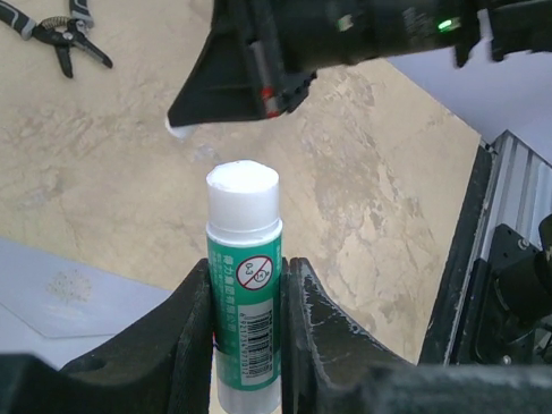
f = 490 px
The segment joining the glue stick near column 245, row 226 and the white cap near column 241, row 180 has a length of 0.011 m.
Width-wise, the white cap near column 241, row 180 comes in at 0.016 m.
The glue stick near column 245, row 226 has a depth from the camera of 0.116 m.
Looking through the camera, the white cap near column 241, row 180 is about 0.114 m away.
